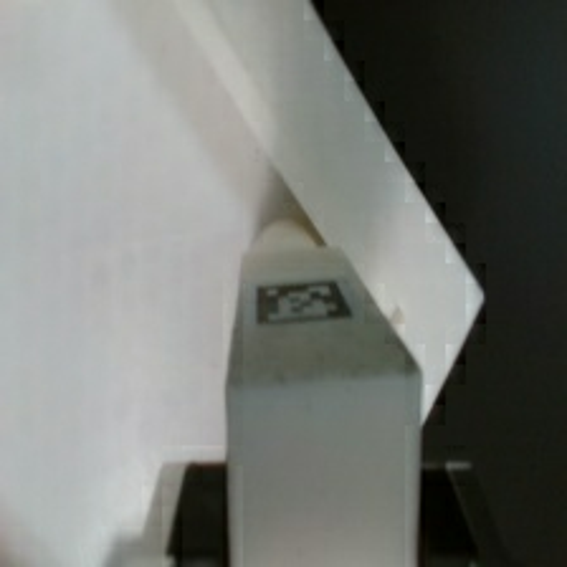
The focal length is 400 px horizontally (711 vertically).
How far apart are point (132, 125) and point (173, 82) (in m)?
0.017

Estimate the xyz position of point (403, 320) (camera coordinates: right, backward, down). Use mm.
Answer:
(39, -135, 8)

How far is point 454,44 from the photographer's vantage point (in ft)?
0.500

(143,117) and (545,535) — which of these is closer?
(143,117)

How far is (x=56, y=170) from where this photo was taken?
0.145m

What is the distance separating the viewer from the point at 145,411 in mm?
160

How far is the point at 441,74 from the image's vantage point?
15.3cm

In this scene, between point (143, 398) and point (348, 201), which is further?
point (143, 398)

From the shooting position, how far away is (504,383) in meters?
0.171

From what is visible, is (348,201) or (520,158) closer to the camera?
(348,201)

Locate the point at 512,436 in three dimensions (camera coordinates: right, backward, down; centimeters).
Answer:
(9.8, -17.5, 3.9)

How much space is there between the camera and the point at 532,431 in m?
0.175

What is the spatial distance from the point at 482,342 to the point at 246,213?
10.2 cm

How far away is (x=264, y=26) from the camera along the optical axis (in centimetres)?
12.0

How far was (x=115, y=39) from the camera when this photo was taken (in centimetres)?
14.1

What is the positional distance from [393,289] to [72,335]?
0.120 metres

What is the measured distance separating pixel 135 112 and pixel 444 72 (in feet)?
0.379

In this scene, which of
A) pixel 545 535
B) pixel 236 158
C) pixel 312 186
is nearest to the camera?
pixel 312 186

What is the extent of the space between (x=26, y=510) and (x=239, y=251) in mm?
104

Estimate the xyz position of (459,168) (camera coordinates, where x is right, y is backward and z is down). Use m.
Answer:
(0.068, -0.158, -0.025)

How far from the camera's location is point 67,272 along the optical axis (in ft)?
0.493

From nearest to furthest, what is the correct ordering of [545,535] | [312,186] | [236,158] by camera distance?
1. [312,186]
2. [236,158]
3. [545,535]
